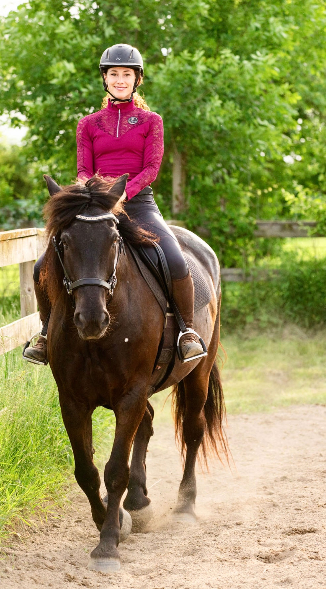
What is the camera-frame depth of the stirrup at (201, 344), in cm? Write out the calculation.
Edges: (189, 327), (189, 362)
True size parallel to the image plane ≈ 22.4 cm
Apparent size = 362 - 327 = 35 px
Focal length ≈ 1250 px
Depth = focal length * true size / apparent size = 1250 * 22.4 / 35 = 800.0 cm
